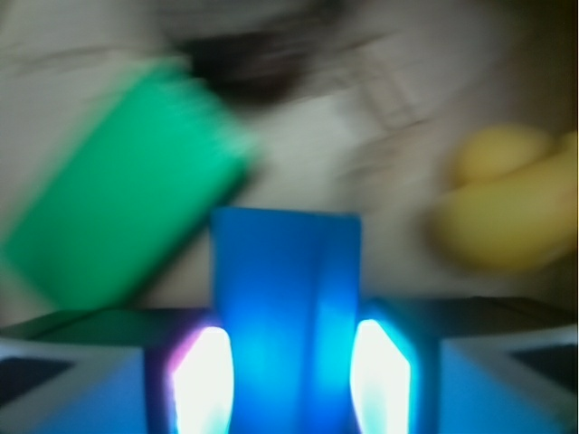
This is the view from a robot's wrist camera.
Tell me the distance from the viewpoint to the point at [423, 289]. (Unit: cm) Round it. 8
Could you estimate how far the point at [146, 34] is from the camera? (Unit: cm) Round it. 8
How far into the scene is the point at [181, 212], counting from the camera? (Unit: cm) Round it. 7
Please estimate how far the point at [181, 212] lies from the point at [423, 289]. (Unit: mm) 65
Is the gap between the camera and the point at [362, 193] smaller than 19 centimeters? Yep.
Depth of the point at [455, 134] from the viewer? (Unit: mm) 75
